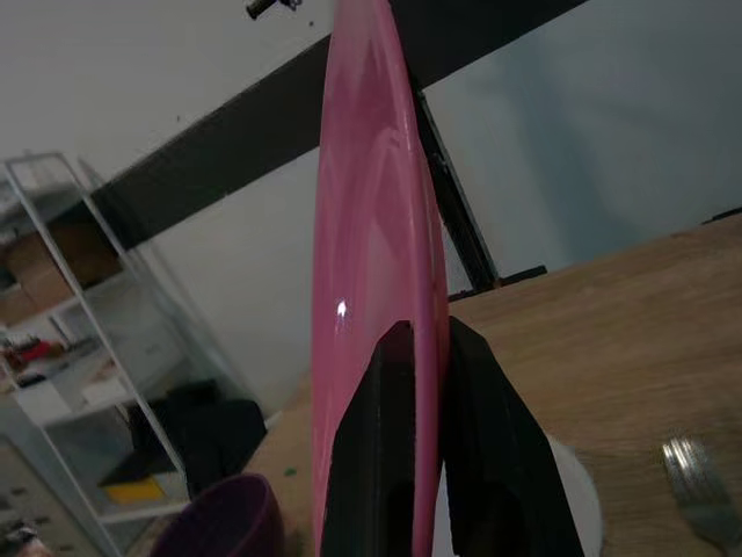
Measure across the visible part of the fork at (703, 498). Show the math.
Physical span ≈ 2.5 cm
Opposite edges: (679, 511), (726, 487)
Span in pixels = sqrt((726 - 679)^2 + (511 - 487)^2) = 53 px
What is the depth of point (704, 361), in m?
0.320
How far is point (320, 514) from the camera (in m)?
0.180
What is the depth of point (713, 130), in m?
0.892
